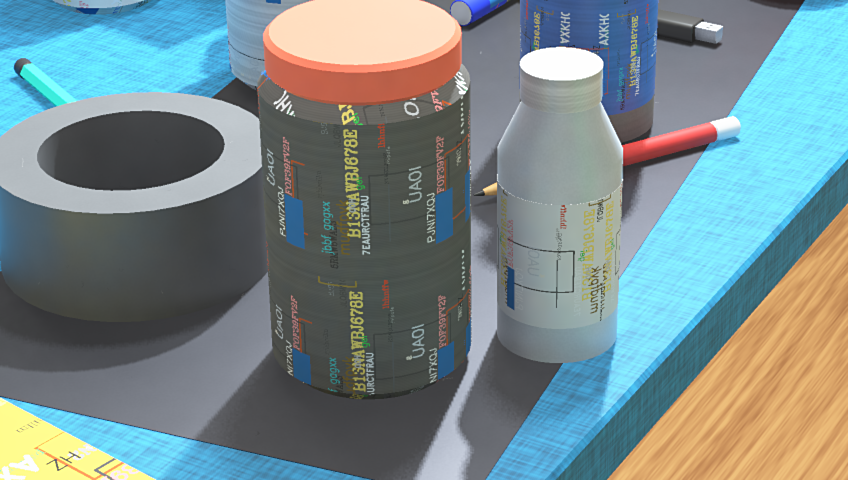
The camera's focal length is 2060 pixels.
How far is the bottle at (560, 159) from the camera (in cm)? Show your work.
Real size ≈ 11.8 cm
Endpoints: (560, 48), (560, 362)
Apparent size = 362 - 48 = 314 px
Depth = focal length × real size / apparent size = 2060 × 11.8 / 314 = 77.4 cm
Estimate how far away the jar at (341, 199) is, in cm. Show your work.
Real size ≈ 7.4 cm
Endpoints: (264, 201), (470, 197)
Apparent size = √((470 - 264)² + (201 - 197)²) = 206 px
Depth = focal length × real size / apparent size = 2060 × 7.4 / 206 = 74.0 cm
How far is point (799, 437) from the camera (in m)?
1.968
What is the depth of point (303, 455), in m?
0.725
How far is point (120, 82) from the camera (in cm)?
102.0
